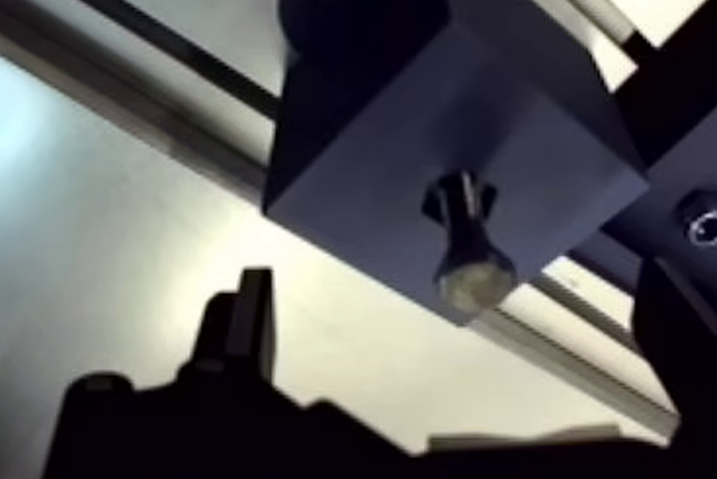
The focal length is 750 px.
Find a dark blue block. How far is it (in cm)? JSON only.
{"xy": [450, 114], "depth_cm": 17.5}
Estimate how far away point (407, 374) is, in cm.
33.8
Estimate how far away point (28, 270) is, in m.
0.30
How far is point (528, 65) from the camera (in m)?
0.18
